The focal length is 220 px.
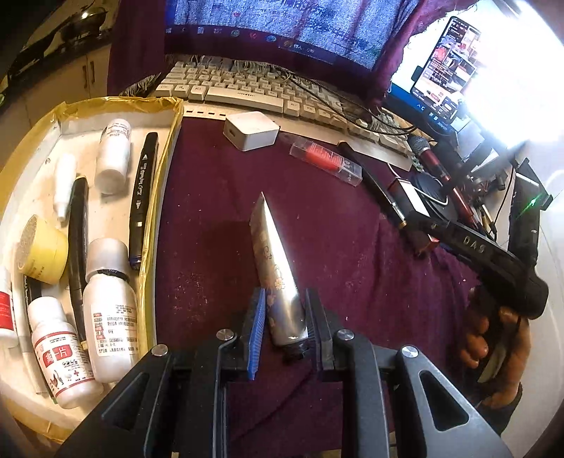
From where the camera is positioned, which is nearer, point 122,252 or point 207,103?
point 122,252

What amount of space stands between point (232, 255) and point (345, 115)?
0.924 ft

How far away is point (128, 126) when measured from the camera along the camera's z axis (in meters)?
0.143

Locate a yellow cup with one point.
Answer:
(40, 250)

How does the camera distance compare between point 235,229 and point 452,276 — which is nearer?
point 235,229

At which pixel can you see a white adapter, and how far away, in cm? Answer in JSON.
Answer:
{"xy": [250, 130], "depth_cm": 19.8}

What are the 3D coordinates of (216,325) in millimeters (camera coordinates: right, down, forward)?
(-41, 53, 120)

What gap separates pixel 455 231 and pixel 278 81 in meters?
0.306

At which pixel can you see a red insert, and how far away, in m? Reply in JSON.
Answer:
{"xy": [324, 160], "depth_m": 0.225}

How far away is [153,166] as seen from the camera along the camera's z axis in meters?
0.150

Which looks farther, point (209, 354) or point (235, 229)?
point (235, 229)

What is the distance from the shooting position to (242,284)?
0.458 feet

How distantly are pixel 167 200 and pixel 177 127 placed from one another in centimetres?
7.1

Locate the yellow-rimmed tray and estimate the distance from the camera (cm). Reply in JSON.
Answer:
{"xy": [155, 225], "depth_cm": 11.6}

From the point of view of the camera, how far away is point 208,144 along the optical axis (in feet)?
0.658

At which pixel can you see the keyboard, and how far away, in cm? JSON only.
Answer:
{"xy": [246, 88], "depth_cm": 24.1}

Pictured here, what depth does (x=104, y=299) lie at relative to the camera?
7.4 centimetres

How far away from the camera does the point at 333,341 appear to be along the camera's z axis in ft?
0.239

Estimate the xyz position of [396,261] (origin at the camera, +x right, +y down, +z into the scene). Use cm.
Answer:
(11.3, 2.3, 19.4)

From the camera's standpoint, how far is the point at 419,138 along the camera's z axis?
34.8 cm

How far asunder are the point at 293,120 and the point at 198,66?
176 mm

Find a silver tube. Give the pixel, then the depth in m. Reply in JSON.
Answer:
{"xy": [275, 267], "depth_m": 0.126}

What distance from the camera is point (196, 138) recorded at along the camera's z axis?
0.656 feet
